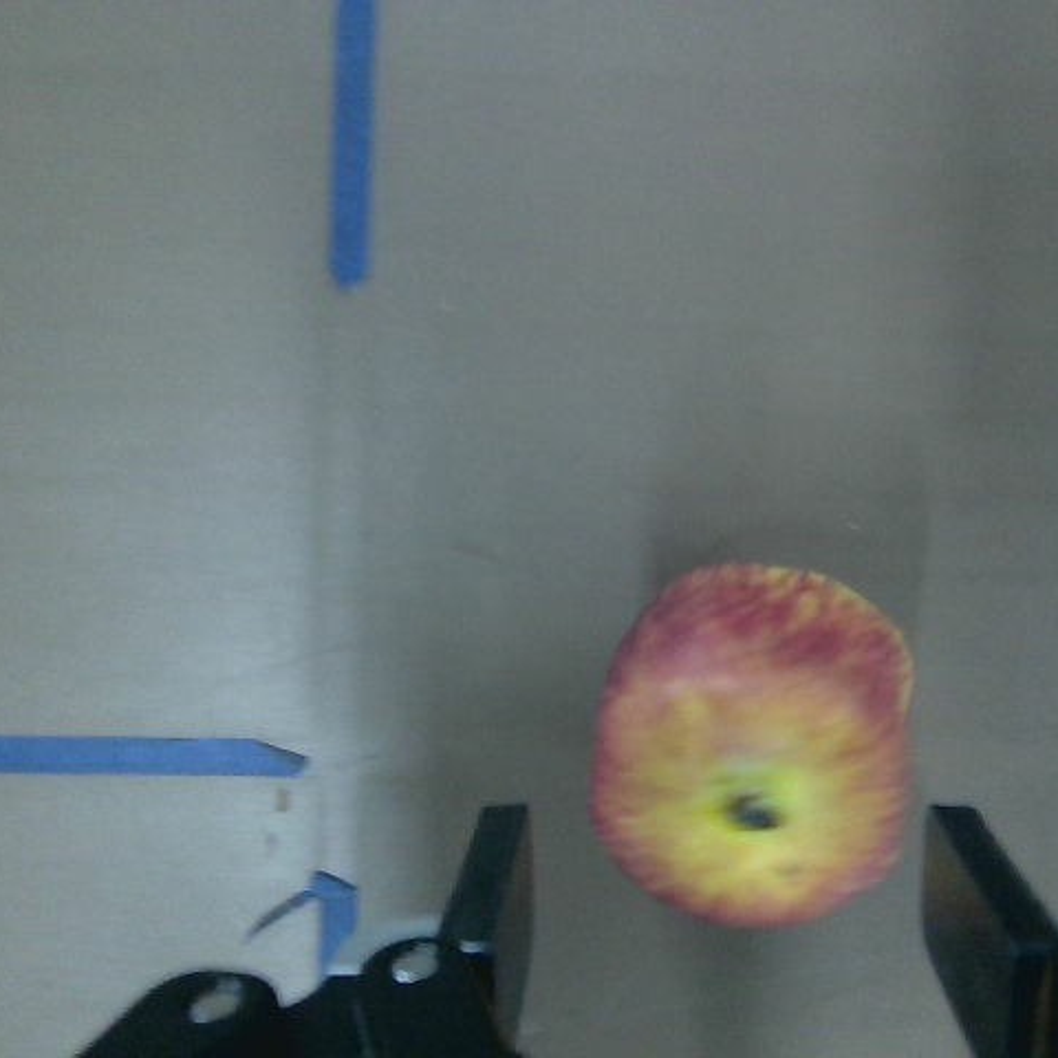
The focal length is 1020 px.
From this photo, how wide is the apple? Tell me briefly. Roughly 5.2 centimeters.
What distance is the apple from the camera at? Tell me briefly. About 16.3 centimeters.
